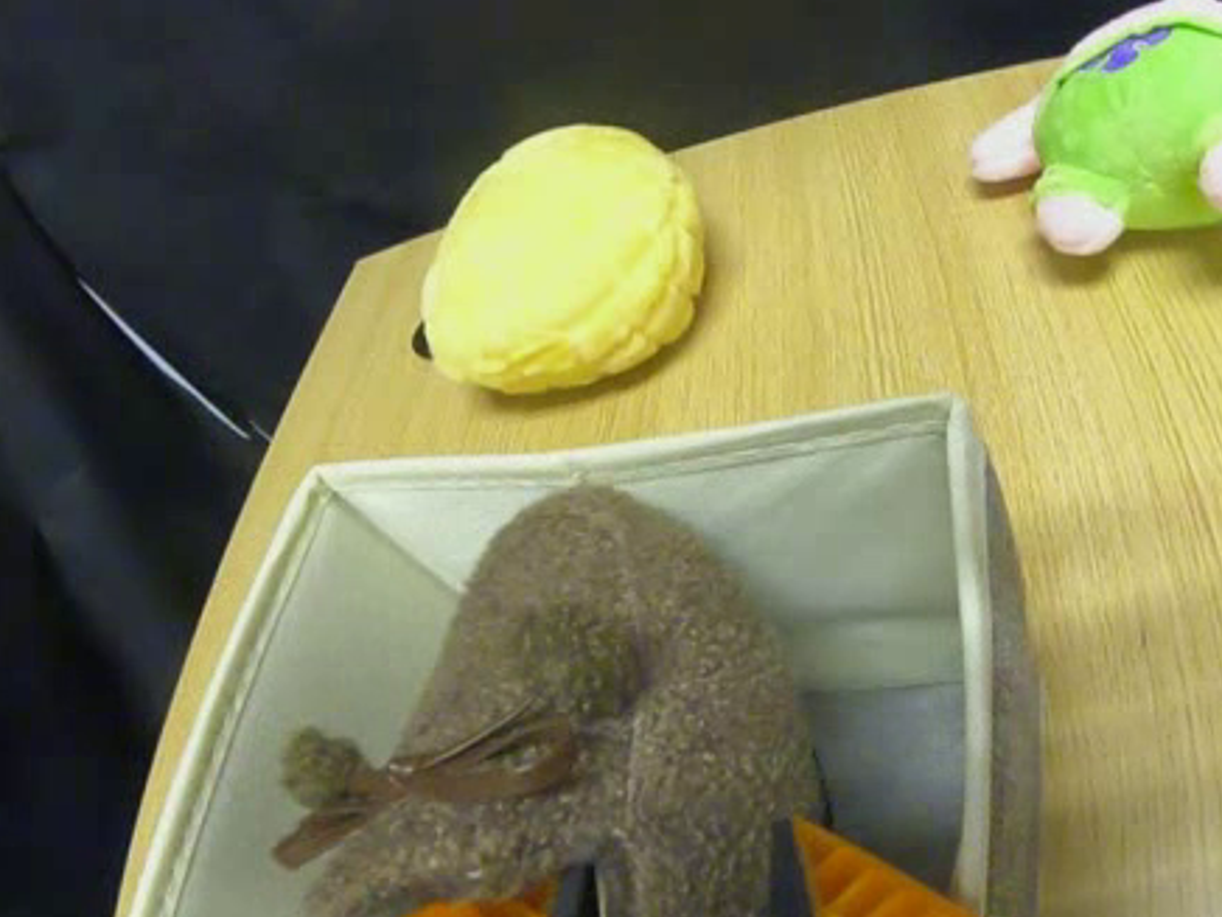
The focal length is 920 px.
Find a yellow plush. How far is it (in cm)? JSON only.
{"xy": [561, 259], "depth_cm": 41.8}
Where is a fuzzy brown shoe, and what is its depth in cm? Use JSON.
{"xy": [603, 730], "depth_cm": 14.7}
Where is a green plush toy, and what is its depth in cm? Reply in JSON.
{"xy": [1178, 127], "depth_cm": 31.4}
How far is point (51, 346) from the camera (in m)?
0.681
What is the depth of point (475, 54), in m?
0.619
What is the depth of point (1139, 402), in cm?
34.8
